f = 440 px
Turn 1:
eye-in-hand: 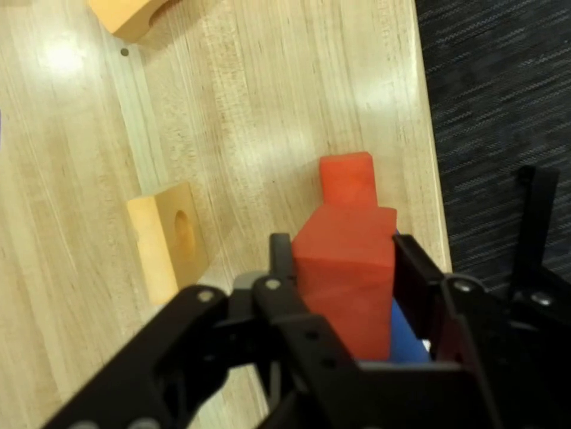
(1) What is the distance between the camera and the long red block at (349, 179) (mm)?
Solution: about 303 mm
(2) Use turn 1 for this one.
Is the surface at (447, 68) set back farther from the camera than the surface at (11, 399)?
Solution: yes
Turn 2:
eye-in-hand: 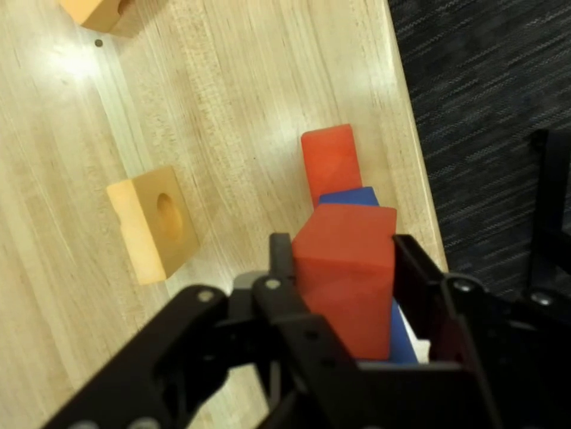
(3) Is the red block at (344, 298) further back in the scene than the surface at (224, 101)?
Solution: no
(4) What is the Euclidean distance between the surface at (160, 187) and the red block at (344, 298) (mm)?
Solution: about 214 mm
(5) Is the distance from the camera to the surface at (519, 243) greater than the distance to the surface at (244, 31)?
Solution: yes
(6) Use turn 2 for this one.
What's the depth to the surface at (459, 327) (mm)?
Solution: about 102 mm
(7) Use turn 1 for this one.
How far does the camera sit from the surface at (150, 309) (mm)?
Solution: about 384 mm
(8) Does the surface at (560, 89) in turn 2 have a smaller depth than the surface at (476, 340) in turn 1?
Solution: no
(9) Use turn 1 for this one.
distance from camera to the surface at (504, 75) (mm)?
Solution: about 1238 mm
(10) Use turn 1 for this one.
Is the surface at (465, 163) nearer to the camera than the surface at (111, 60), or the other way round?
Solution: the surface at (111, 60)
